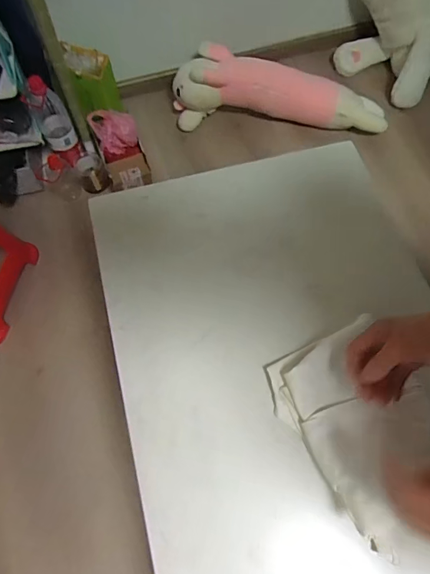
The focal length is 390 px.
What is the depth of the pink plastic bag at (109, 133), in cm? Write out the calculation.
Endpoints: (88, 124), (135, 124)
Actual span ~ 13.4 cm
Span in the image = 135 - 88 = 47 px
Distance = focal length * actual span / span in the image = 390 * 13.4 / 47 = 111.2 cm
